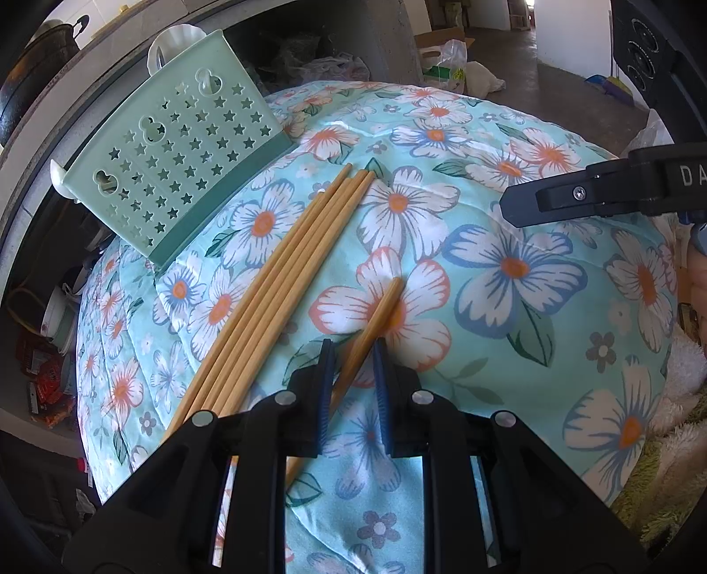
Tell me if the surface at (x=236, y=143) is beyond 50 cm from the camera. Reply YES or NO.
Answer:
NO
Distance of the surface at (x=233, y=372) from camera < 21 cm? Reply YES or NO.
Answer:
YES
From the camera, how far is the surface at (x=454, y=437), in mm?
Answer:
Approximately 61 mm
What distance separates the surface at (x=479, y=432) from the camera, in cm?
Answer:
Approximately 6.7 cm
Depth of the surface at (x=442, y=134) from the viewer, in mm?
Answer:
Approximately 174 mm
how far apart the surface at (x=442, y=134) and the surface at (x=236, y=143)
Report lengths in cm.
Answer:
Approximately 18.9 cm
